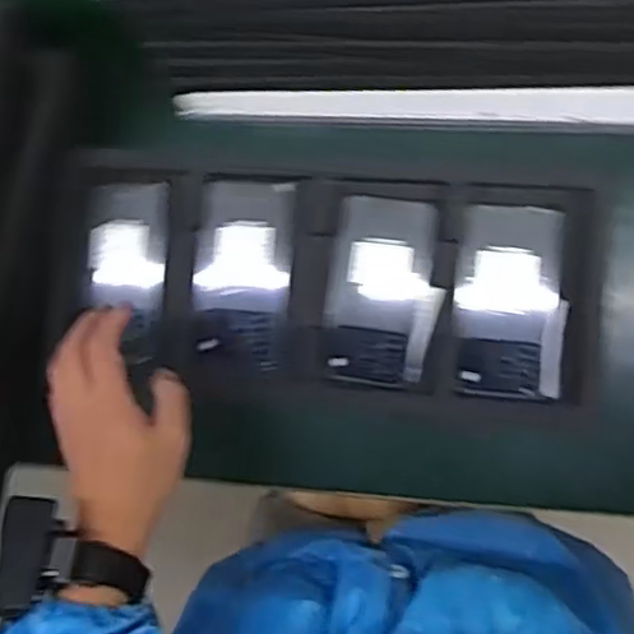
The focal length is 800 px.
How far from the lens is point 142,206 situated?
26.95 inches

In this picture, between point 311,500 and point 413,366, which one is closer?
point 413,366

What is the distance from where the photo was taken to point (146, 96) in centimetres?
65.3

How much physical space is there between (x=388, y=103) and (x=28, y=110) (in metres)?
0.293

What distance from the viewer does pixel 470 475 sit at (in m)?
0.771

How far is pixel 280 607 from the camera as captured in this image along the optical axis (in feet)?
1.807

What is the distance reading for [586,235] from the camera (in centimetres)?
64.4

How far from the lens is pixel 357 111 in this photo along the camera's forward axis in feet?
2.256

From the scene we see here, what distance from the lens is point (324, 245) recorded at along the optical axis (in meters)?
0.672

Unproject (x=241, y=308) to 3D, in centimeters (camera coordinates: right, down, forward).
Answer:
(-6.4, -0.8, 67.8)

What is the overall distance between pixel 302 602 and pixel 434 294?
26.5 centimetres

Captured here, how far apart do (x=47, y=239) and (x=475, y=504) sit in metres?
0.463

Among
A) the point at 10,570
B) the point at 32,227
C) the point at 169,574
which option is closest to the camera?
the point at 10,570

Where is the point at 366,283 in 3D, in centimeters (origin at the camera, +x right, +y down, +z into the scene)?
(4.1, -2.8, 66.8)

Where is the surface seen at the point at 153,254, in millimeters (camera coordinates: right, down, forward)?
(-141, -54, 693)

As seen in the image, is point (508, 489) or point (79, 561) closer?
point (79, 561)

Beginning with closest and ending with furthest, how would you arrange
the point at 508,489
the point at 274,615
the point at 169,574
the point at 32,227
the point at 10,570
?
the point at 10,570, the point at 274,615, the point at 32,227, the point at 508,489, the point at 169,574

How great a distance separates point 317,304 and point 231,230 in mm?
96

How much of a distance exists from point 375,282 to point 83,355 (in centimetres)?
25.0

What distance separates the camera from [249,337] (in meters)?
0.690

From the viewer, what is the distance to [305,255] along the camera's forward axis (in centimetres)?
67.4

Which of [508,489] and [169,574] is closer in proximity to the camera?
[508,489]

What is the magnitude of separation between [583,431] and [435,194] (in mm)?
255
